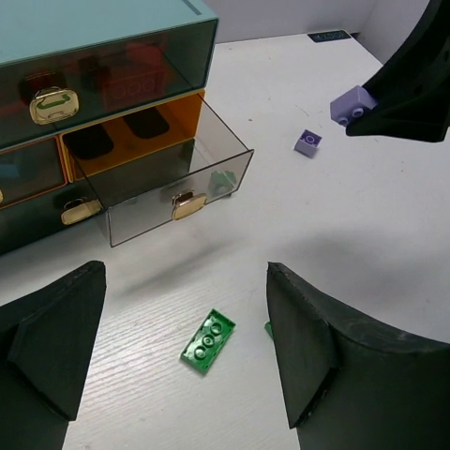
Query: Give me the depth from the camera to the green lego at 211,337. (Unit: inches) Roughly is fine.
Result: 16
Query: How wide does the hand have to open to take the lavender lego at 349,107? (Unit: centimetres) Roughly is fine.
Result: 2
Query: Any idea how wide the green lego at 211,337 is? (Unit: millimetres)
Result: 32
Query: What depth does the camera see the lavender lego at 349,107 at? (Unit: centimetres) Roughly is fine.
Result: 32
